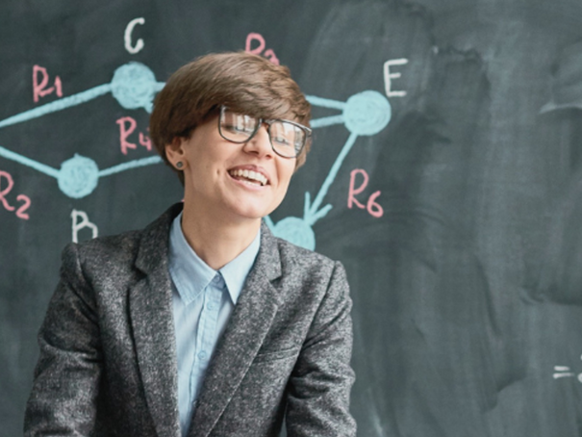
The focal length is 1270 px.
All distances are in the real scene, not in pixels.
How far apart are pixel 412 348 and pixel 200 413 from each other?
0.97 meters

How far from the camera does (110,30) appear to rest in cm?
318

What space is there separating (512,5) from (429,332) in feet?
2.58

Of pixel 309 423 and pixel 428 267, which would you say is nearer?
pixel 309 423

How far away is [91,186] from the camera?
312cm

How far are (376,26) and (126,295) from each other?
1.20 meters

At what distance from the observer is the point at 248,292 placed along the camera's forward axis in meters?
2.21

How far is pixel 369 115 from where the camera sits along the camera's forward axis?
310cm

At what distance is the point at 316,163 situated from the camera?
3080 mm

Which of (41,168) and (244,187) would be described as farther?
(41,168)

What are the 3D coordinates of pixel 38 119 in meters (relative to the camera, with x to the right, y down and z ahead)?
(-0.63, -0.25, 3.16)

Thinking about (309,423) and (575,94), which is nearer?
(309,423)

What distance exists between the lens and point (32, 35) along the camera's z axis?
320 cm

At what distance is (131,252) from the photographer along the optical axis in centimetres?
226

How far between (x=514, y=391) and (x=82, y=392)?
1220 mm

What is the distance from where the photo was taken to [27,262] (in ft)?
10.2

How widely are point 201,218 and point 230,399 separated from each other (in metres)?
0.33

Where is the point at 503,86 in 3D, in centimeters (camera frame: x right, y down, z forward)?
(49, -30, 310)

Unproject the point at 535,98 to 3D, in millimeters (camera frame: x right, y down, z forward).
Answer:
(560, -274, 3089)

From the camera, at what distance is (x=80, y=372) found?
2136mm

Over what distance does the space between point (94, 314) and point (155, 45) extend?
1150 millimetres
